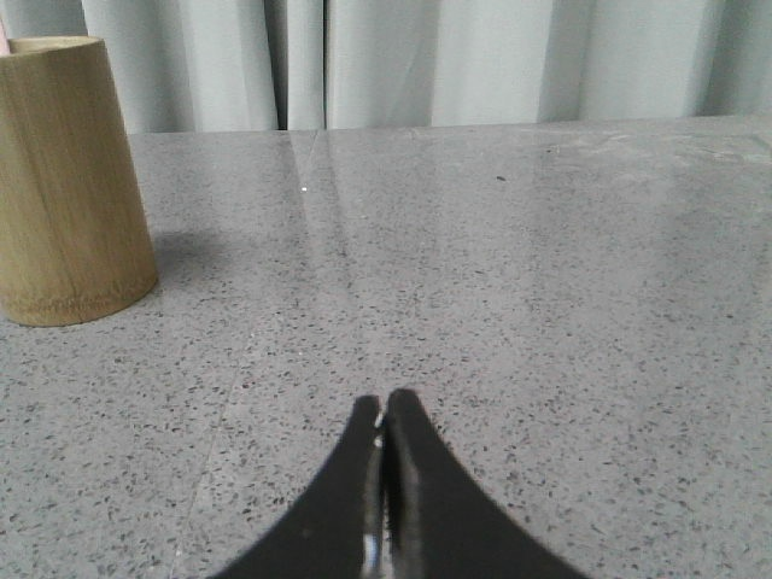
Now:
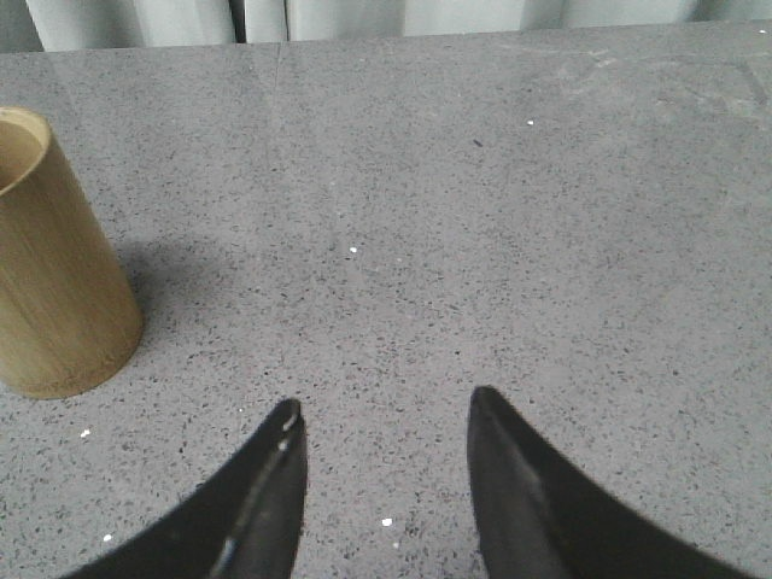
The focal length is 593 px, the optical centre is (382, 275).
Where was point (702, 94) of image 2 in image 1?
[718, 152]
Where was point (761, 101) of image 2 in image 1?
out of view
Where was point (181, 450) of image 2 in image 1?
[178, 363]
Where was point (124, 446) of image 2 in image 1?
[117, 360]
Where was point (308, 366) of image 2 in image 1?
[323, 308]
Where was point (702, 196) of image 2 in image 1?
[732, 206]
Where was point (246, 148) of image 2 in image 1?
[278, 181]
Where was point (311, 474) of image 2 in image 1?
[319, 383]
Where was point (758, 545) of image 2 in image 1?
out of view
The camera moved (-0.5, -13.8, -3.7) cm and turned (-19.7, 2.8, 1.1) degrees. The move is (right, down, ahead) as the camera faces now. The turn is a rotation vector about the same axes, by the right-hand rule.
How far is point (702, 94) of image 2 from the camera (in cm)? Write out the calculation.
In image 1: (718, 152)
Lens distortion: small
With the camera's turn undone = (718, 152) rotated by (19.7, -2.8, -1.1) degrees = (721, -87)
Disparity in y = -87 - 94 = -181 px
Pixels from centre = -87 - 275 = -362 px
Depth = (focal length * move down - pixels from centre * move ahead) / disparity = (593 * (-13.8) - (-362) * (-3.7)) / (-181) = (-8183.4 - 1339.4) / (-181) = -9522.8 / (-181) = 52.6 cm
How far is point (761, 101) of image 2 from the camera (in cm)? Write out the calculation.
In image 1: out of view, so can't triangulate
Depth by eye: about 51.3 cm
